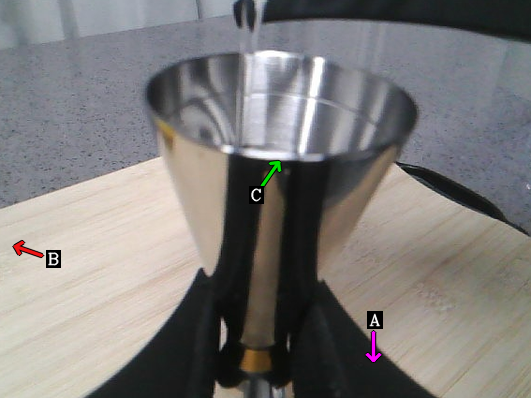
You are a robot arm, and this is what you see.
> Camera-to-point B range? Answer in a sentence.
The depth is 241 mm.
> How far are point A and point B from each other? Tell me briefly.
About 221 mm apart.
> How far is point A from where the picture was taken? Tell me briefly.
Roughly 75 mm from the viewpoint.
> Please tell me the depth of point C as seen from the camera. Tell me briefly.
About 63 mm from the camera.
